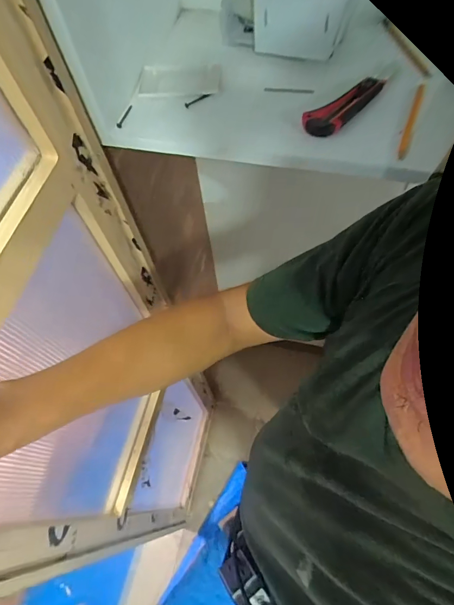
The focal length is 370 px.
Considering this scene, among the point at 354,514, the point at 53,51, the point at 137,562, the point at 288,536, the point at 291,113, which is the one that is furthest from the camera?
the point at 137,562

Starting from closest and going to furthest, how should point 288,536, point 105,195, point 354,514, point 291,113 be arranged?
point 354,514 < point 288,536 < point 291,113 < point 105,195

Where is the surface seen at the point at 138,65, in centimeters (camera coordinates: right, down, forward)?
(-19.3, -51.3, 79.7)

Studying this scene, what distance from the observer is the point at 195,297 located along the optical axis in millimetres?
1240

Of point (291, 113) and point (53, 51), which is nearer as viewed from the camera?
point (53, 51)

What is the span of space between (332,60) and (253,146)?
187 mm

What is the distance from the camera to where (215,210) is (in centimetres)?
108.1

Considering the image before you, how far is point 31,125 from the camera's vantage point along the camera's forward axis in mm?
399

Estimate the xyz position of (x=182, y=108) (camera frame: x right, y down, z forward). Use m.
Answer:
(-0.061, -0.266, 0.503)

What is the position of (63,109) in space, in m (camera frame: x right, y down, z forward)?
(-0.188, -0.222, 0.423)

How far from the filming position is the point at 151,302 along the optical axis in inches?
30.40

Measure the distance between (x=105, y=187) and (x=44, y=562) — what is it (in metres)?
0.564

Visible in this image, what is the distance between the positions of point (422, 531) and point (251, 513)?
0.823 feet

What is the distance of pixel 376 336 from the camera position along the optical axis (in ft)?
0.863

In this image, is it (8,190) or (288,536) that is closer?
(288,536)

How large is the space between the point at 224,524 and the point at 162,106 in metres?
1.336

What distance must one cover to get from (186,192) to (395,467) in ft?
2.624

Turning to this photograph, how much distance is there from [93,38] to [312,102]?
479 mm

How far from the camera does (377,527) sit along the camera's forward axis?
0.214 meters

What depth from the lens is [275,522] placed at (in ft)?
1.104

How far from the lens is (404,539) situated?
196 millimetres

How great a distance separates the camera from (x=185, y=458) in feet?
5.310

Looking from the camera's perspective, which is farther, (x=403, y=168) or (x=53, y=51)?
(x=403, y=168)
